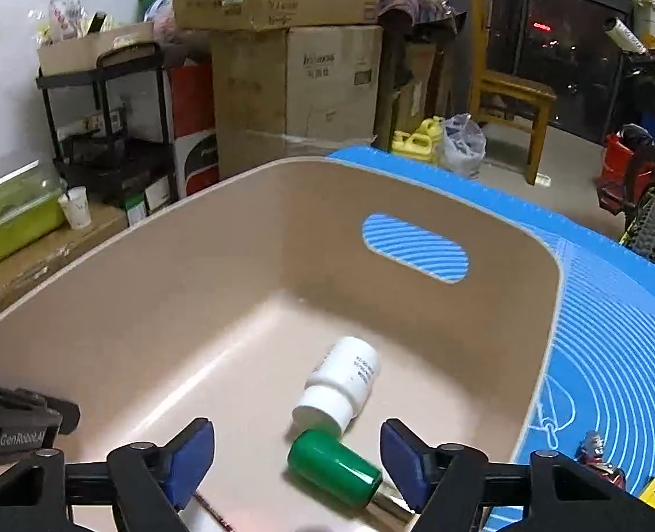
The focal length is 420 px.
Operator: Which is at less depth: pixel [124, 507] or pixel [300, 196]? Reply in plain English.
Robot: Looks like pixel [124, 507].
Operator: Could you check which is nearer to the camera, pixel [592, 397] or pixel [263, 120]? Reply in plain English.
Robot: Pixel [592, 397] sits closer.
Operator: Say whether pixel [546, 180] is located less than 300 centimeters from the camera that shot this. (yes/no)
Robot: Yes
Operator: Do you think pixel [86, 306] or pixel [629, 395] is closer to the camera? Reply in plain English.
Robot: The closer one is pixel [86, 306].
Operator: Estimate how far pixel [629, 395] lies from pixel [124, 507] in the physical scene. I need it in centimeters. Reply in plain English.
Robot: I get 37 centimeters.
